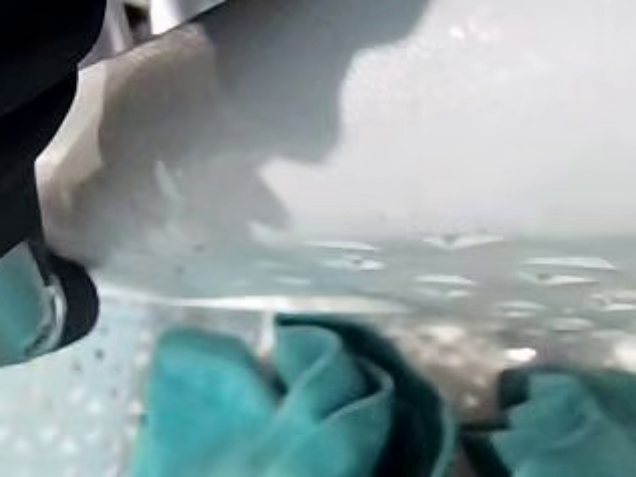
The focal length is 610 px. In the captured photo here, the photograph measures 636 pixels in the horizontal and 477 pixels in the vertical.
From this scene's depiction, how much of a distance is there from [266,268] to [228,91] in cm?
3.4

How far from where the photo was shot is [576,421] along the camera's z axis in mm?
151

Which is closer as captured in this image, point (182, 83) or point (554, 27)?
point (554, 27)

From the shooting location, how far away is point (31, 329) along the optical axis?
9.2cm

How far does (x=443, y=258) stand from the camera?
0.08 meters

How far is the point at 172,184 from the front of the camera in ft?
0.27

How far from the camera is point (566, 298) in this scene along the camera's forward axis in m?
0.11

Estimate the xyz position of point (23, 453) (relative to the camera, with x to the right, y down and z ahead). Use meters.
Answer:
(-0.088, 0.063, 0.186)

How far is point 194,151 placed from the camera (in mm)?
78

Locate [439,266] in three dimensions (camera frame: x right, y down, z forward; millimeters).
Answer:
(16, 4, 84)

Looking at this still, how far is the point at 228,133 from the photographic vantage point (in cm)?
7.4

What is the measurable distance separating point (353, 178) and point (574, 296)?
0.06m

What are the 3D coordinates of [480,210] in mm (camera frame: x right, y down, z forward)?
(17, -3, 63)

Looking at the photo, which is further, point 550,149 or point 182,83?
point 182,83

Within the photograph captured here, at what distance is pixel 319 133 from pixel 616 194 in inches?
1.20

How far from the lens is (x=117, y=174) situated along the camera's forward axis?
0.09 meters

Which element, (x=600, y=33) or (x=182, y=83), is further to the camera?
(x=182, y=83)

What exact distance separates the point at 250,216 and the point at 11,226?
3.0 centimetres

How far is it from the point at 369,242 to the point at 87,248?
0.05 m

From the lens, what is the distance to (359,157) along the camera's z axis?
0.07 meters
